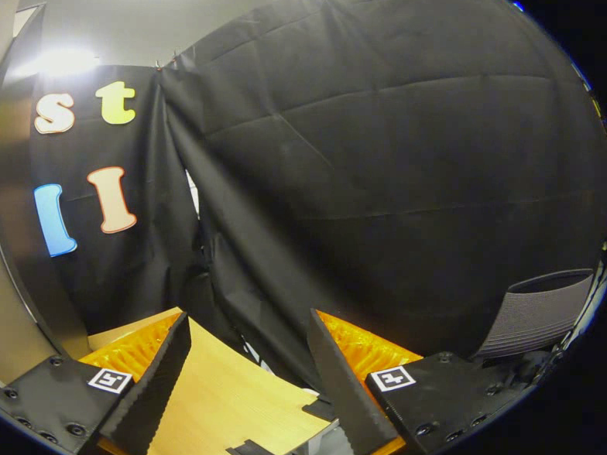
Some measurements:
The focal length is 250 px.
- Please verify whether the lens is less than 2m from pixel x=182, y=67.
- Yes
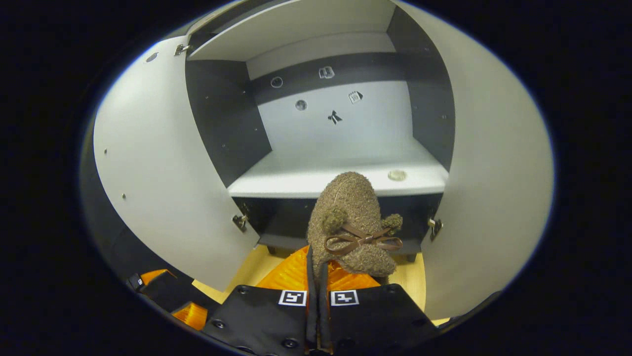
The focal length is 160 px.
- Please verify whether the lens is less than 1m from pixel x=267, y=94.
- Yes
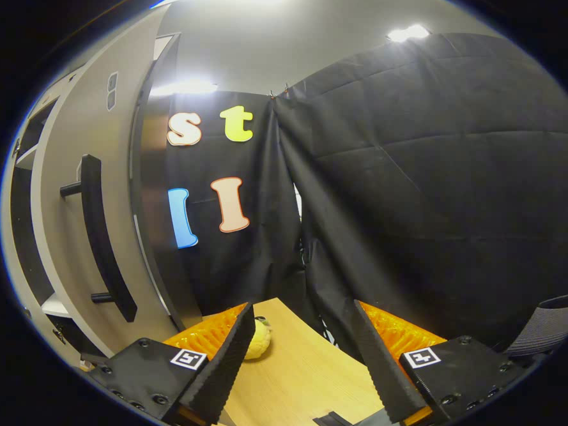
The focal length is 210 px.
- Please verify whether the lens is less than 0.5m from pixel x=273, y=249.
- No
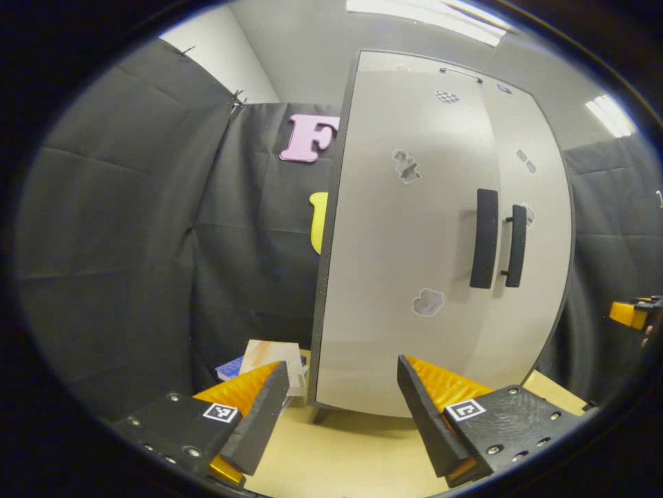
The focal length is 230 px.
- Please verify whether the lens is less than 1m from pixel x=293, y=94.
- No
